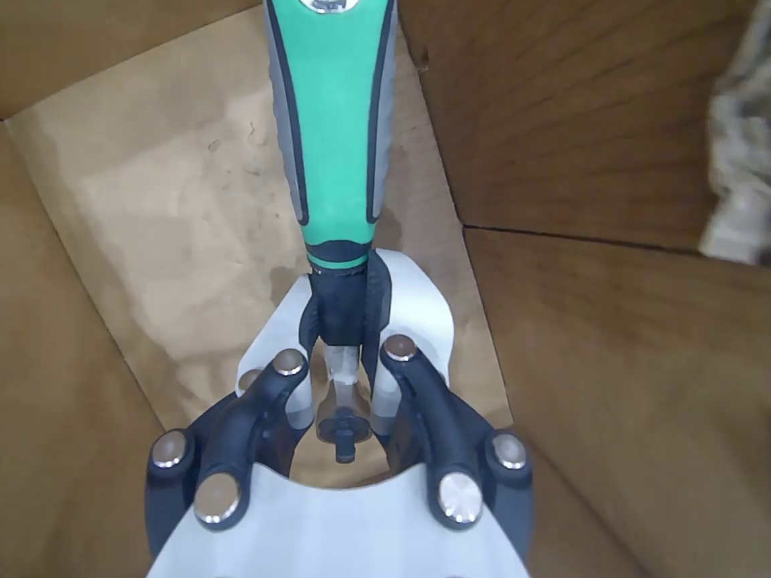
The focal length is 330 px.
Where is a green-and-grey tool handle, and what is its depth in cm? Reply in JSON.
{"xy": [329, 32], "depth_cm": 6.3}
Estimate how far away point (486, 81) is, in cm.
11.4
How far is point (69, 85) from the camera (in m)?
0.167
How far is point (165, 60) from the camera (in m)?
0.167
